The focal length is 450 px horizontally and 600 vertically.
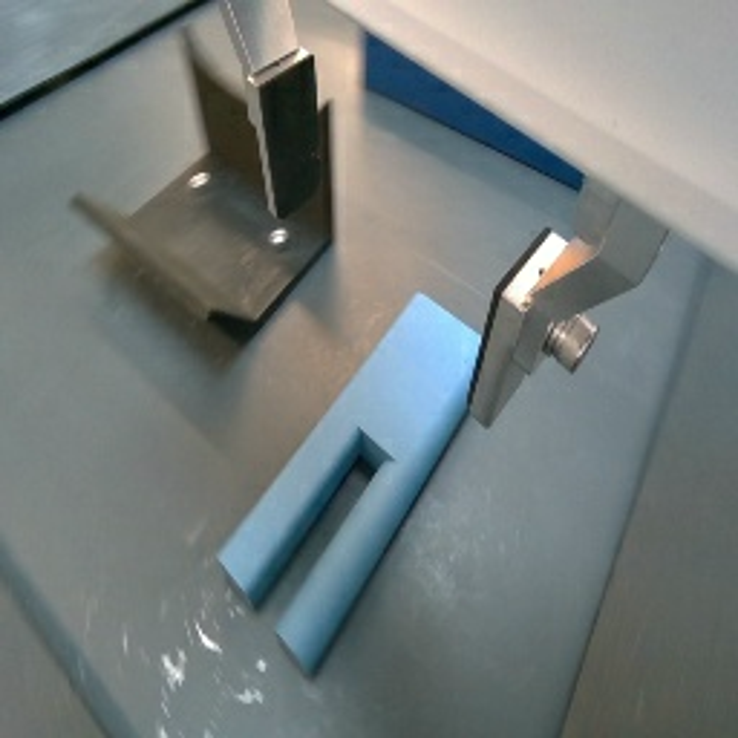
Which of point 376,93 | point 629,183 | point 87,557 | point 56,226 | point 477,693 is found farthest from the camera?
point 376,93

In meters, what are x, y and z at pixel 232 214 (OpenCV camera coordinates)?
(-0.087, -0.079, 0.305)

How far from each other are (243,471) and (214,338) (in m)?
0.070

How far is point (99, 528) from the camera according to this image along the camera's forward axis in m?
0.212

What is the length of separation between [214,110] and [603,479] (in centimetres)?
29.4

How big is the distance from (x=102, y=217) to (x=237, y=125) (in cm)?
9.6

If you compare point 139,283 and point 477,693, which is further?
point 139,283

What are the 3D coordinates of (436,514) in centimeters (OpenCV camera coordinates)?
(3.7, 5.3, 21.8)

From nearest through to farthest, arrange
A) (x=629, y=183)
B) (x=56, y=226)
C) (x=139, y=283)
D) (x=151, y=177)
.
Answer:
(x=629, y=183) → (x=139, y=283) → (x=56, y=226) → (x=151, y=177)

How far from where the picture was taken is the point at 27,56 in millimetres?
377

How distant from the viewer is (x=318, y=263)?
0.970 ft

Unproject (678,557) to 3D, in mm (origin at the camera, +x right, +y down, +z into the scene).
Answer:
(130, 58, 182)

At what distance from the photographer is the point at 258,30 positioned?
0.427ft

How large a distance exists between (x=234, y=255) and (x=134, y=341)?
72 mm

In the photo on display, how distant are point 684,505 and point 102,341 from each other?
308mm

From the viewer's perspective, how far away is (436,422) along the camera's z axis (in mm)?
218

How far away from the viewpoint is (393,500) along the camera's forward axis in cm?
20.1

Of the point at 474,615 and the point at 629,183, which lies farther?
the point at 474,615

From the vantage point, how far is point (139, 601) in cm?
19.7

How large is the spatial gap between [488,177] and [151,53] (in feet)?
1.076

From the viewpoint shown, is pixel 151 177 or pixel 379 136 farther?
pixel 379 136

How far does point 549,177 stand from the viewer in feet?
1.117

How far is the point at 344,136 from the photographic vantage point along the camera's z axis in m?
0.362
